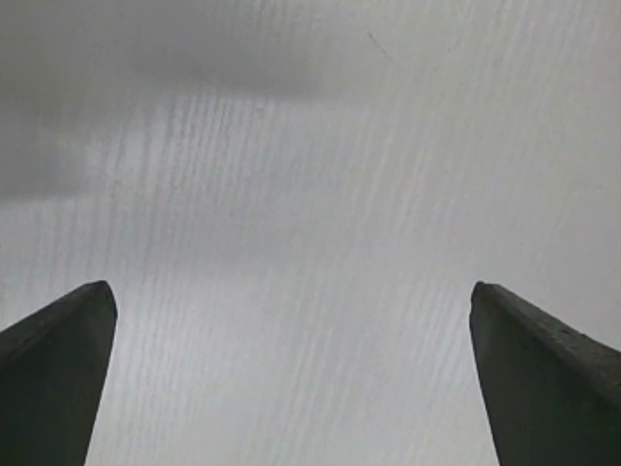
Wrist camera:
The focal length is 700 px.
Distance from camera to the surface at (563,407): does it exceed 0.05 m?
Yes
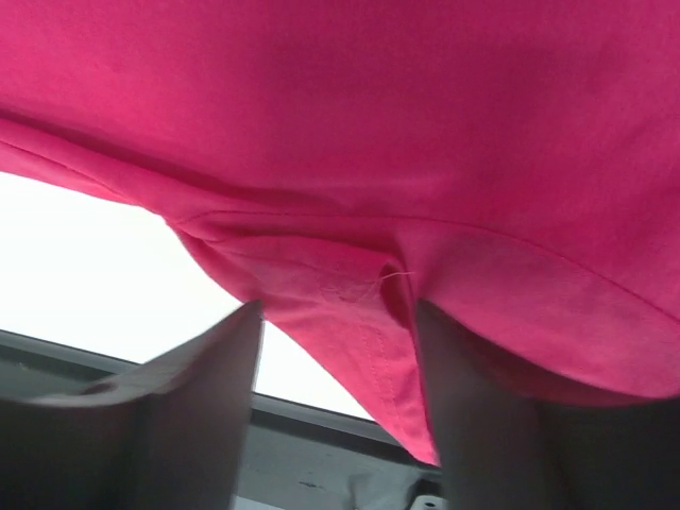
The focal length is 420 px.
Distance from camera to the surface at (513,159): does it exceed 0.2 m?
No
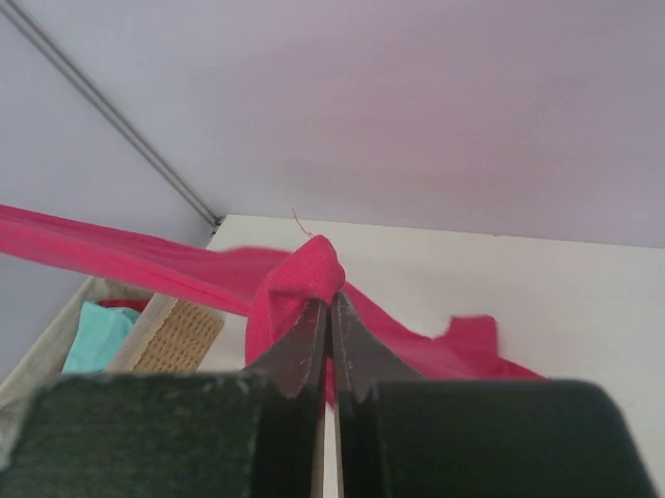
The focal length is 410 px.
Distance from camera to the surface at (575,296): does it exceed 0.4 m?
Yes
